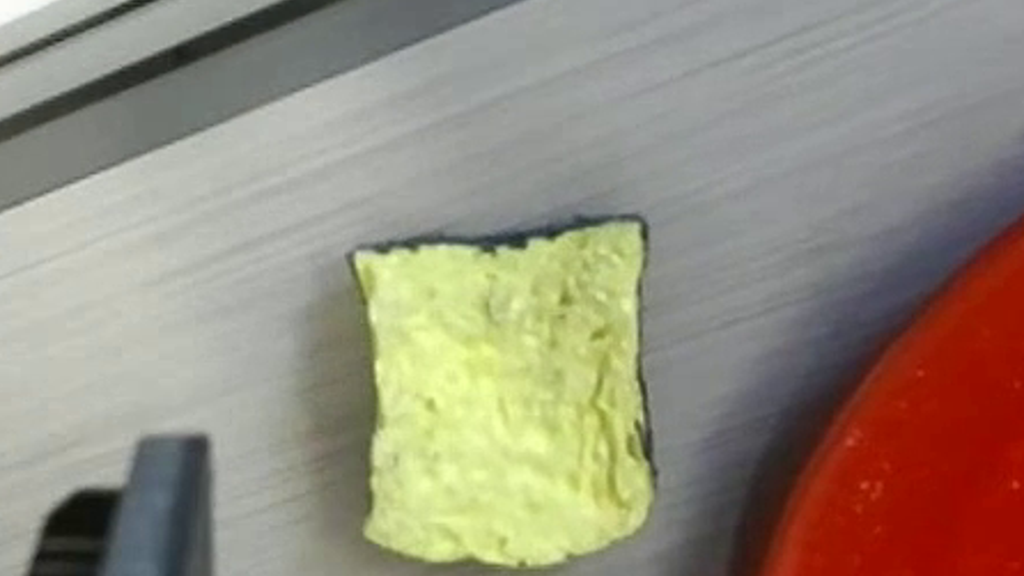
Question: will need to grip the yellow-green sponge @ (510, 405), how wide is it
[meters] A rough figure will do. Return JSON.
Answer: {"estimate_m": 0.05}

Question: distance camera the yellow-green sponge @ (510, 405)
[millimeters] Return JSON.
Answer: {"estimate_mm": 310}

